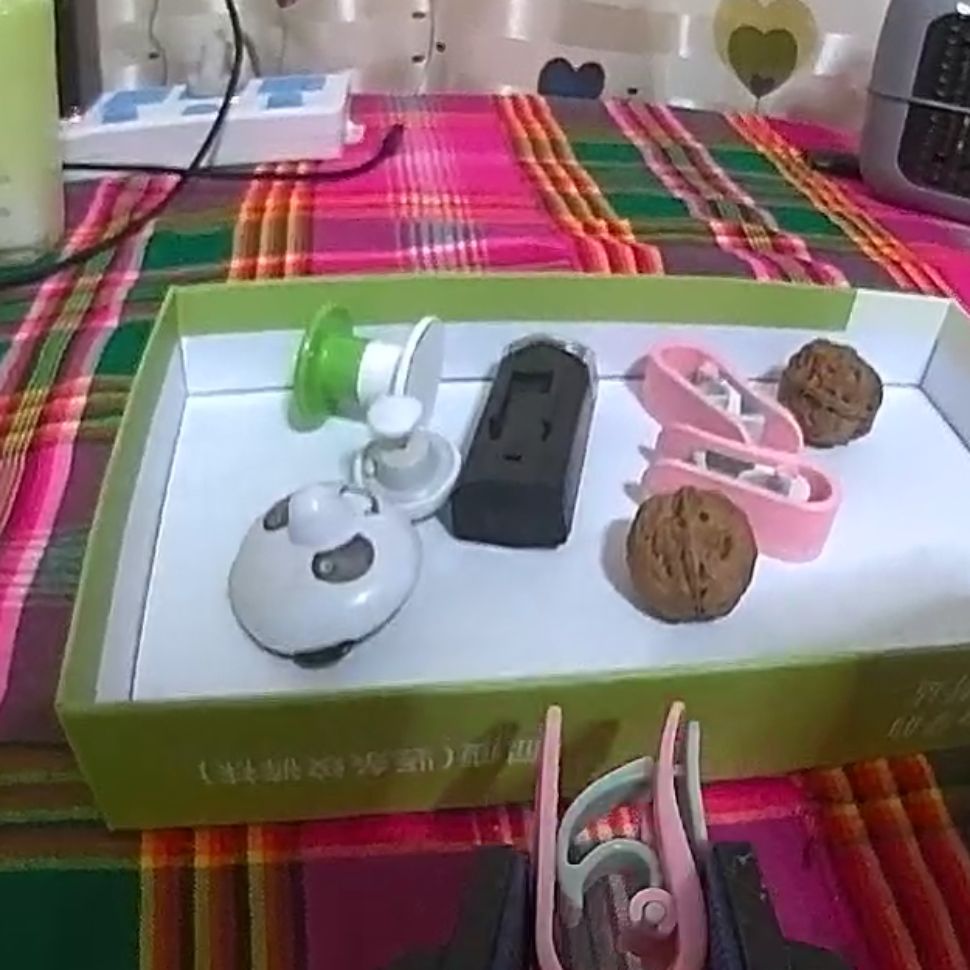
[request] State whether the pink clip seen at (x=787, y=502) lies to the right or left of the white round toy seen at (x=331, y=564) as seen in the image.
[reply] right
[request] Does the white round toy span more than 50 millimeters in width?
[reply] no
